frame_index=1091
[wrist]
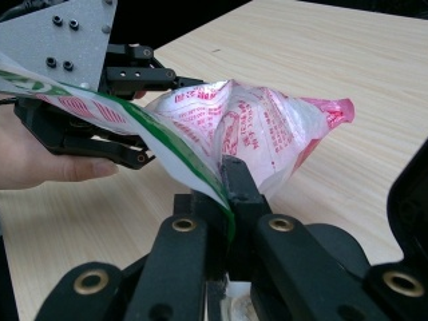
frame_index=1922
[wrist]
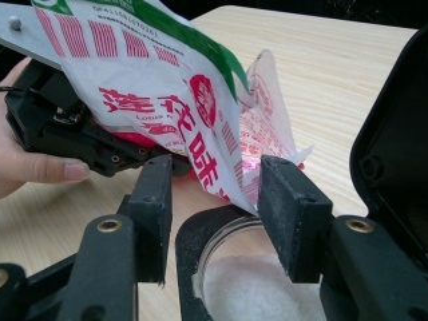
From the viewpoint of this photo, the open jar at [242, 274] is 6 inches away.
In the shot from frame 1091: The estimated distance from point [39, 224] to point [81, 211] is 2 inches.
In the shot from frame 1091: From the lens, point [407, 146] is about 11 inches away.
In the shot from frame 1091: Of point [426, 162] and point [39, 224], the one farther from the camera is point [39, 224].
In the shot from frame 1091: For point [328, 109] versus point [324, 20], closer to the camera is point [328, 109].
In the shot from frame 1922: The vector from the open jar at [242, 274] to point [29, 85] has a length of 6 inches.
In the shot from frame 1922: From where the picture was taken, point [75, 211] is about 10 inches away.
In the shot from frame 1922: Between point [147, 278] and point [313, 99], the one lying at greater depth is point [313, 99].
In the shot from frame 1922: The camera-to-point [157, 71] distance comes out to 5 inches.
